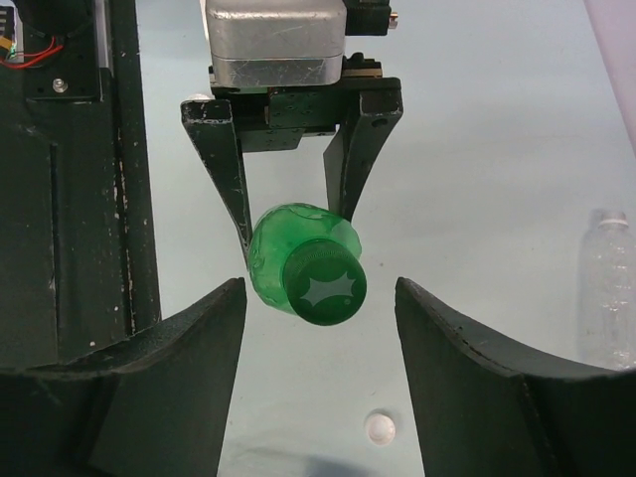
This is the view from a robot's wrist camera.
- how wide the green cap at x=323, y=277 is? A rough figure will do. Write numbers in words.
- one inch
- I want to know how far the green cap at x=323, y=277 is from the white cap at x=381, y=426. A rough figure will do. Write numbers in words.
- thirteen inches
- Say which is nearer to the lens: the green bottle or the white cap at x=381, y=426.
- the green bottle
- How far away does the green cap at x=323, y=277 sit from the point where this was shot? A rough figure will do. Write numbers in words.
- six inches
